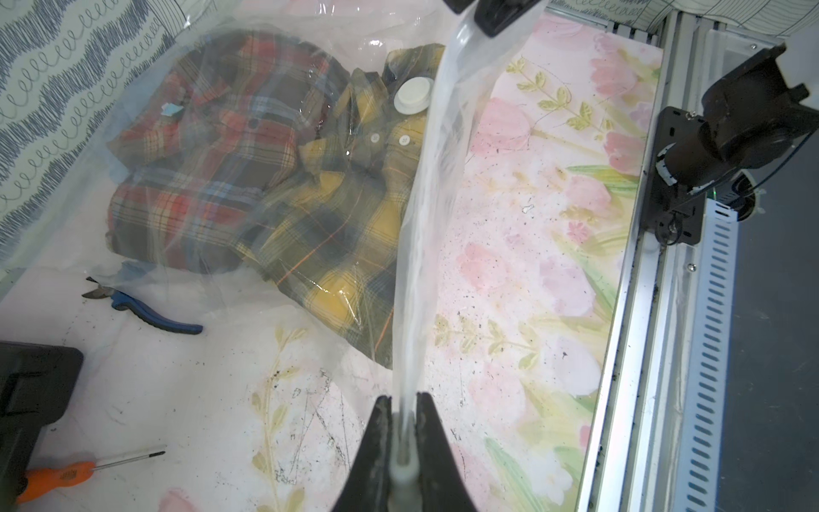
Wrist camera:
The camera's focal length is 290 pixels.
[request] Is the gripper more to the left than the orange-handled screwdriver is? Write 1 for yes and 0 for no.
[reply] 0
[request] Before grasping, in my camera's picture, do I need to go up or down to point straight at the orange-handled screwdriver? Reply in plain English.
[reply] Needs to go down.
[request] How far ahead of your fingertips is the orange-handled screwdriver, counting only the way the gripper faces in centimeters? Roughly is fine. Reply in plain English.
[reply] About 10 cm along the axis.
